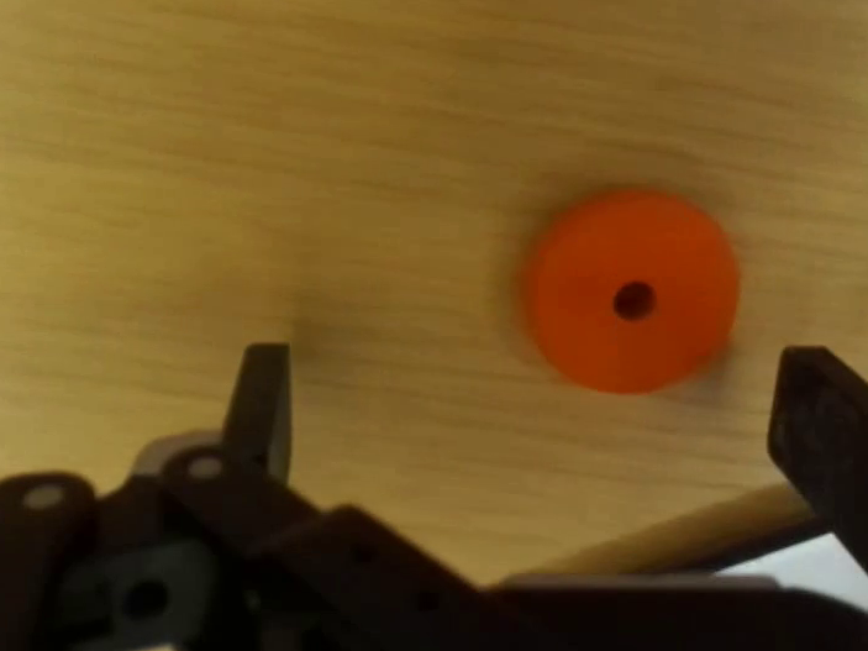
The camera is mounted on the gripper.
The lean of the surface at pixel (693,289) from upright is 88°.
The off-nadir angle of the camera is 22°.
